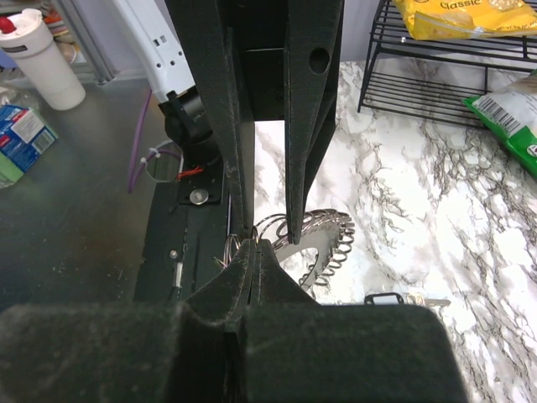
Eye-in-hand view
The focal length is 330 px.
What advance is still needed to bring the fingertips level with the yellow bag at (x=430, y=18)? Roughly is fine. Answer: It's 0.37 m.
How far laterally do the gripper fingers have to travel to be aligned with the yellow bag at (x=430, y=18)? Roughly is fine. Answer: Maybe 0.22 m to the right.
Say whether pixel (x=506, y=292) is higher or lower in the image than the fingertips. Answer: In the image, pixel (x=506, y=292) appears lower than the fingertips.
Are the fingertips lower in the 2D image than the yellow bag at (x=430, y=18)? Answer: Yes.
